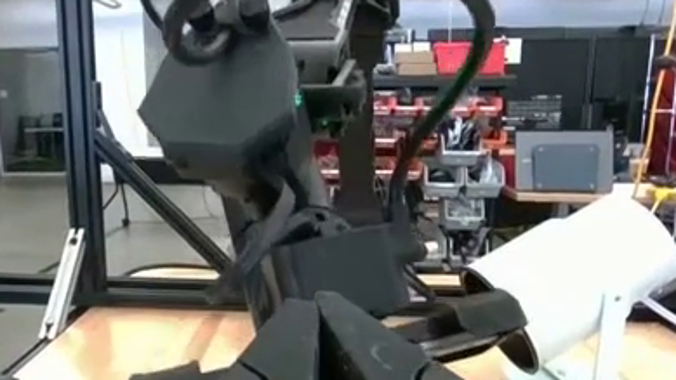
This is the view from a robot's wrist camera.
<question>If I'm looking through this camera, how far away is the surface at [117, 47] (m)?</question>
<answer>Approx. 4.354 meters</answer>
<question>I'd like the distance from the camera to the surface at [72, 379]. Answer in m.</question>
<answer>Approx. 0.511 meters</answer>
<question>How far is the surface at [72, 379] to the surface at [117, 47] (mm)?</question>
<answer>Approx. 4341 millimeters</answer>
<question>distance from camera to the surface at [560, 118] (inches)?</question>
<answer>Approx. 151.8 inches</answer>
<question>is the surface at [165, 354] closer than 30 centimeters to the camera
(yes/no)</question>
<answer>No</answer>
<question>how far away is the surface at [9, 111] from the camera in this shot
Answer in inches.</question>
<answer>Approx. 176.9 inches</answer>
